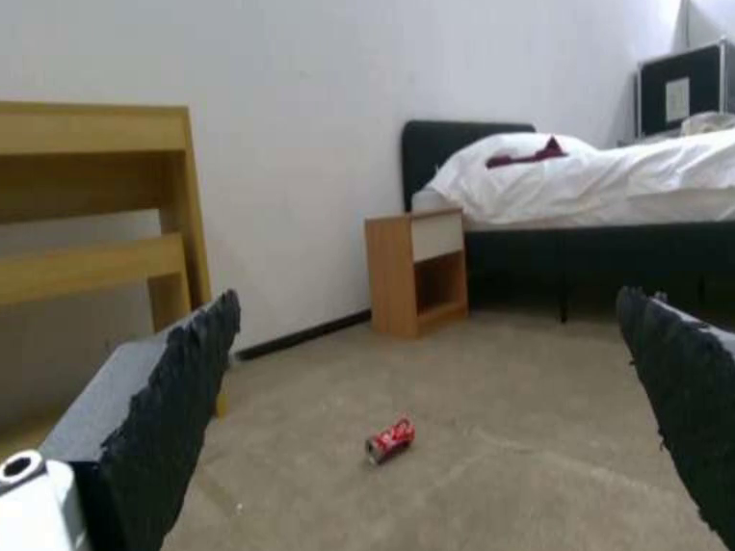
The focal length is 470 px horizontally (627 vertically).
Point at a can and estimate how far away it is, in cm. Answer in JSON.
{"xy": [393, 440], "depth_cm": 123.4}
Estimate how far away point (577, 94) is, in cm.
427.5
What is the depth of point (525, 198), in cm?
229.8
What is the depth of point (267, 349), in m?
2.31
